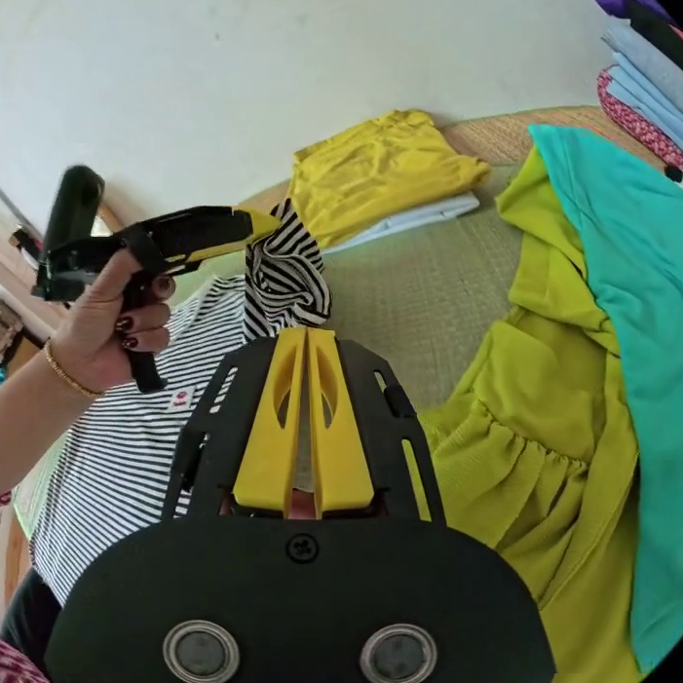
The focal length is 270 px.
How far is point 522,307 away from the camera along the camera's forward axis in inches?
7.65

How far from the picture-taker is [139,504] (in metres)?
0.230

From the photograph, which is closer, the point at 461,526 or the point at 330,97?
the point at 461,526

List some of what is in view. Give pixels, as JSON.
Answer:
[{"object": "teal garment", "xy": [670, 301]}, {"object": "striped shirt", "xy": [285, 277]}]

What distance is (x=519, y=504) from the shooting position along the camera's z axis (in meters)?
0.116

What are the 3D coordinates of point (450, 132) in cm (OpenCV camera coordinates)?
(23.8, -42.2, 44.4)

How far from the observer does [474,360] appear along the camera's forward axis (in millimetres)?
183

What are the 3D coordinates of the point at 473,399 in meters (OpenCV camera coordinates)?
(0.086, 0.037, 0.167)

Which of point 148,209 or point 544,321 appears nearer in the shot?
point 544,321

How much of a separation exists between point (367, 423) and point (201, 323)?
381mm

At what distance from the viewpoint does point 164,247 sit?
13.0cm

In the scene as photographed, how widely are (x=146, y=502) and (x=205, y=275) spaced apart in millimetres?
414

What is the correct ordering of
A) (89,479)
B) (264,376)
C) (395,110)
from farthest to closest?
1. (395,110)
2. (89,479)
3. (264,376)

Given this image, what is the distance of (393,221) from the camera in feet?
1.023

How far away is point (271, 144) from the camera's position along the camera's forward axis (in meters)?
0.524

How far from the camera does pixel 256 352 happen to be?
0.323ft

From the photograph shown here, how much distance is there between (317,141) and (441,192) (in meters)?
0.408

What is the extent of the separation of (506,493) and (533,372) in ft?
0.233
